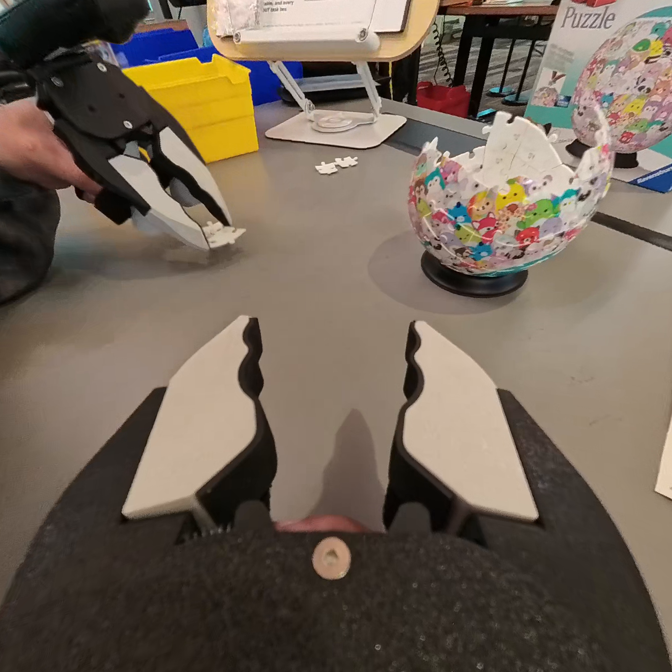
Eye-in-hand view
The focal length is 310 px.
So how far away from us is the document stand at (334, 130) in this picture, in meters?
Its depth is about 0.551 m.

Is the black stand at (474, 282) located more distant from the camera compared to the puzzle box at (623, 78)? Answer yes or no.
No.

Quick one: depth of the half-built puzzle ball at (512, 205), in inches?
The depth is 7.3 in.

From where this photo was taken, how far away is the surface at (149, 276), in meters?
Close to 0.309 m.

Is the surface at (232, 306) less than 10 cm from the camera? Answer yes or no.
No.

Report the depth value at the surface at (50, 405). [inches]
I'd say 8.4 in.

